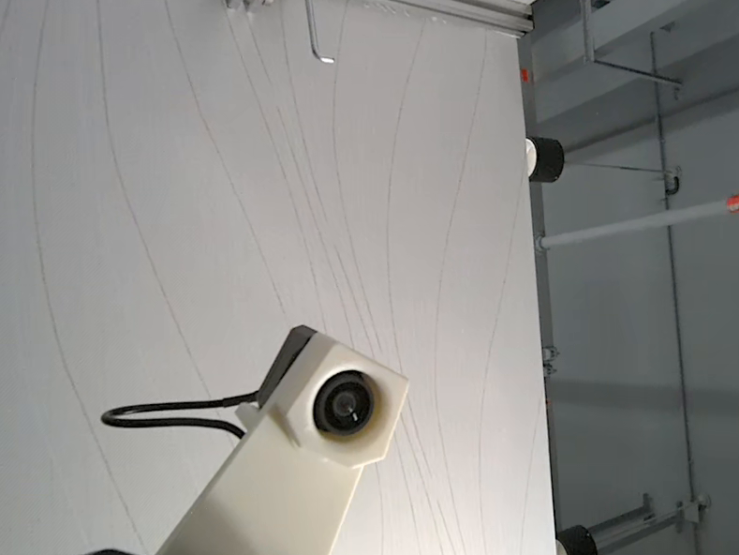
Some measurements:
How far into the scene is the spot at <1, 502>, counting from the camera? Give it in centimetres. 59.1 cm
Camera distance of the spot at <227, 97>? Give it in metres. 0.690 m
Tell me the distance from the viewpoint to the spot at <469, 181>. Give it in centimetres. 78.0 cm
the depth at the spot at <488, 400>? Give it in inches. 29.7 in
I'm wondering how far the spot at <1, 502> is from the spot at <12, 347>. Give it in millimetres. 116 mm
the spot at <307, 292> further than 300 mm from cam yes
